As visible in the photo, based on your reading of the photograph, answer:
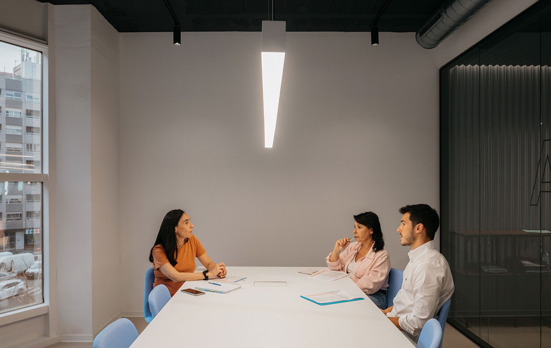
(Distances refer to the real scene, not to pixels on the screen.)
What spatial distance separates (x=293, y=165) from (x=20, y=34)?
3105mm

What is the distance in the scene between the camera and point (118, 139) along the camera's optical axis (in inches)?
197

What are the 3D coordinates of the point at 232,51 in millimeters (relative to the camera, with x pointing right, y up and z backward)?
(-523, 1489, -5073)

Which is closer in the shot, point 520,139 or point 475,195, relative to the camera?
point 520,139

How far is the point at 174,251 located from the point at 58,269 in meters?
1.53

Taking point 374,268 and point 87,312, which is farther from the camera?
point 87,312

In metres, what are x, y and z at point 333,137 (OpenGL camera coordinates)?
(0.70, 0.45, -5.05)

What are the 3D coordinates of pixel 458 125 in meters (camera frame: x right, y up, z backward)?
(2.02, 0.54, -4.60)

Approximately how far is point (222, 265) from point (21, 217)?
2.04 m

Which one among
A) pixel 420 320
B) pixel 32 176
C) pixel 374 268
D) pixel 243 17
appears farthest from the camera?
pixel 243 17

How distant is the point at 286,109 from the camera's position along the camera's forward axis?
505cm

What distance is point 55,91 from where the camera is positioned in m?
4.15

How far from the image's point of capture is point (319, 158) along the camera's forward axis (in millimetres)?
5039

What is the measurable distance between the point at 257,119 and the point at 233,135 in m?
0.35

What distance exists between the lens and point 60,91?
4.17 meters

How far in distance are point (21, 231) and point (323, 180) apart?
323cm

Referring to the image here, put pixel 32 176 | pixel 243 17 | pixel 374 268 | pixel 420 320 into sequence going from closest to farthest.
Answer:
pixel 420 320 → pixel 374 268 → pixel 32 176 → pixel 243 17

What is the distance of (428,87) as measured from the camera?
507cm

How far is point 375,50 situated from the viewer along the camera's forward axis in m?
5.09

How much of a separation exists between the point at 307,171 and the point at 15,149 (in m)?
3.08

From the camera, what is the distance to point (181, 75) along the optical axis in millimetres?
5064

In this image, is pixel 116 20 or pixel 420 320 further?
pixel 116 20

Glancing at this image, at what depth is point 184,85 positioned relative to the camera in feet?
16.6
